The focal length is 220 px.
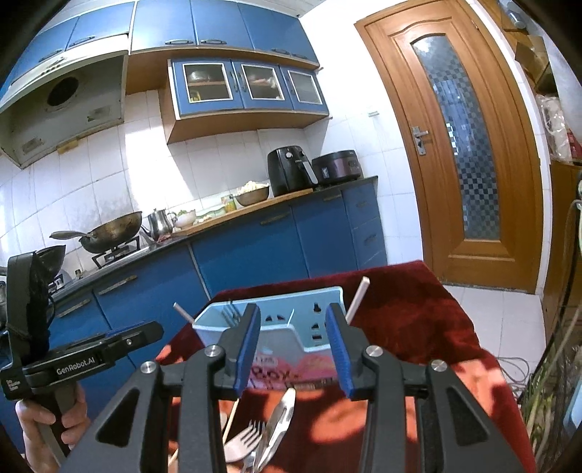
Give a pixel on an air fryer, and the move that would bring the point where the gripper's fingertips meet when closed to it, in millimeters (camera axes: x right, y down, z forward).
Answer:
[287, 171], offset (-22, -485, 1053)

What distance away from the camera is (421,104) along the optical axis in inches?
36.63

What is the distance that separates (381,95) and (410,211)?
2.605 feet

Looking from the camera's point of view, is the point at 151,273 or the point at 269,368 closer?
the point at 269,368

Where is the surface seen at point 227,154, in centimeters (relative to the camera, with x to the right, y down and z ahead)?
(-40.5, -61.9, 126.6)

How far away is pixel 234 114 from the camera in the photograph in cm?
98.2

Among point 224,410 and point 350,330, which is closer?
point 350,330

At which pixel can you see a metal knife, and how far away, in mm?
[276, 422], 192 mm

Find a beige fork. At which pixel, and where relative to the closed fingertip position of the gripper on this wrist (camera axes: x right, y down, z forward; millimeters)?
(240, 440), offset (-57, 169, 45)

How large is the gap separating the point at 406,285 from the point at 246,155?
4.267 ft

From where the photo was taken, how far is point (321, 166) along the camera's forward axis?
4.461 ft

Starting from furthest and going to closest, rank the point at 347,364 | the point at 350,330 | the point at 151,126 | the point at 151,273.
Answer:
the point at 151,126 → the point at 151,273 → the point at 350,330 → the point at 347,364

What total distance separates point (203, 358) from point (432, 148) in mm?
1433

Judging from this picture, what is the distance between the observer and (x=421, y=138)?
103.6 cm

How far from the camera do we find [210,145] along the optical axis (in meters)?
1.191

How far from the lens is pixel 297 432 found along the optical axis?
18.1 centimetres

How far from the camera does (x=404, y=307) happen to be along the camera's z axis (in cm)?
33.2

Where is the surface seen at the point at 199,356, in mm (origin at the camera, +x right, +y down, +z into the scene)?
(-35, 39, 73)

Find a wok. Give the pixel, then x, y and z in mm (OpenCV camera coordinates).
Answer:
(112, 233), at (-661, -71, 629)

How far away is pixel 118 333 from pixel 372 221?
57.48 inches

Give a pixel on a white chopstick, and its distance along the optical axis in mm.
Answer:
[357,298], 215 mm

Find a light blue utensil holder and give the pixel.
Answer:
(291, 328)

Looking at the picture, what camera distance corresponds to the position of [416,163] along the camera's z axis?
44.54 inches
